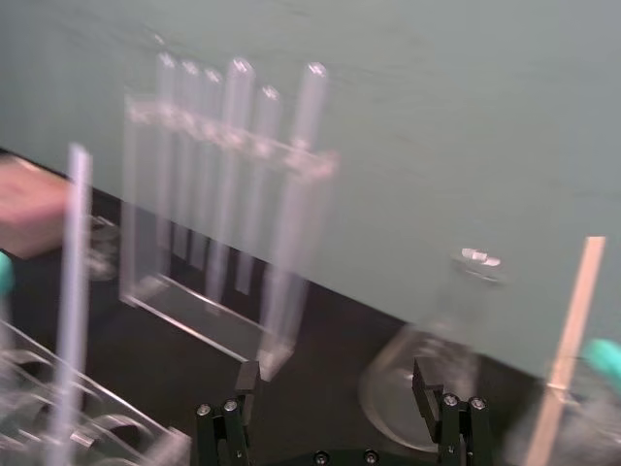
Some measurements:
the spot at pixel (106, 21) camera distance: 754 millimeters
the spot at pixel (438, 100) camera depth: 573 millimeters
the spot at pixel (212, 138) distance from viewpoint: 272 millimeters
spatial distance the spot at pixel (106, 21) to the spot at pixel (239, 289): 682 millimeters
line length the spot at pixel (252, 300) to the spot at pixel (470, 317): 223 millimeters
the spot at pixel (470, 317) observed depth: 255 millimeters
